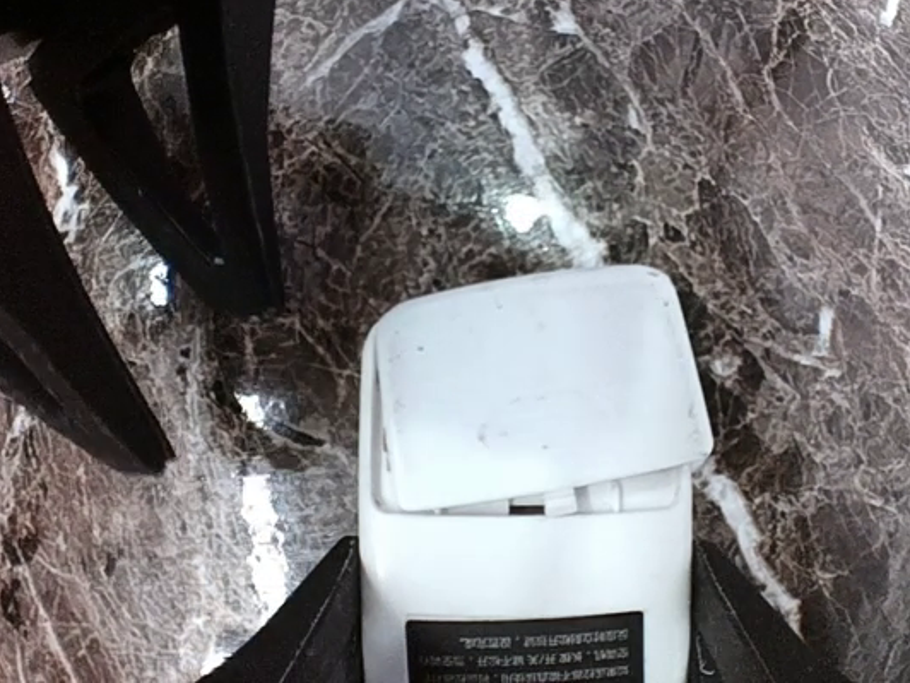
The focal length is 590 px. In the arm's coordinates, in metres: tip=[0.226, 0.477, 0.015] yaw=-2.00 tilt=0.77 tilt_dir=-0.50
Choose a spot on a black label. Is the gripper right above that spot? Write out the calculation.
Black label: pixel (599, 647)
Going straight down, the gripper lands at: (530, 571)
Error right in the picture ≈ 0.010 m
Error up in the picture ≈ -0.011 m
Picture right, in the arm's axes = (cos(yaw), sin(yaw)) = (cos(-2.00), sin(-2.00)) = (-0.416, -0.909)
Picture up, in the arm's axes = (-sin(yaw), cos(yaw)) = (0.909, -0.416)
Move = error right × picture right + error up × picture up = 0.010 × (-0.416, -0.909) + (-0.011) × (0.909, -0.416) = (-0.014, -0.005) m
Goal = tip + move = (0.226, 0.477) + (-0.014, -0.005) = (0.212, 0.472) m
Distance to move = √((-0.014)² + (-0.005)²) = 0.015 m
Lined up (within 0.02 m)? 0.015 < 0.02, so yes
